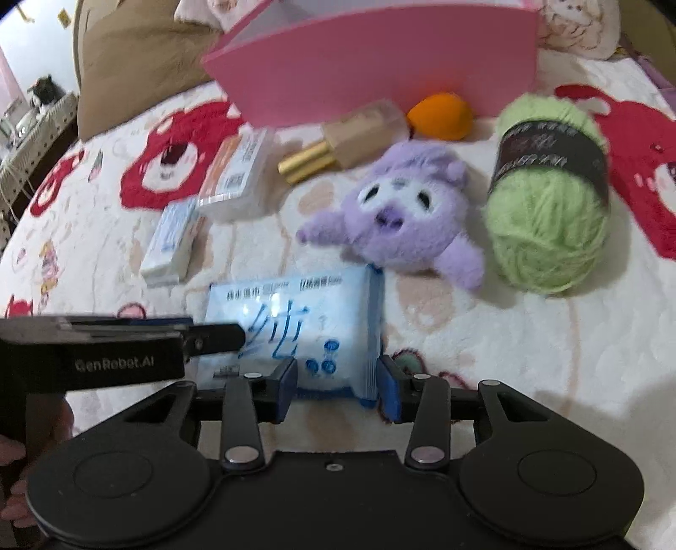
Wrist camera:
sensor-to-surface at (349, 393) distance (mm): 152
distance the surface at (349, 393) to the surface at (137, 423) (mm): 108
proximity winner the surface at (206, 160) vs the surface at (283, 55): surface at (283, 55)
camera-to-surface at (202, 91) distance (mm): 412
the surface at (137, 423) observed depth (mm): 61
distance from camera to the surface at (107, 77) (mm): 451
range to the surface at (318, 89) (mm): 234
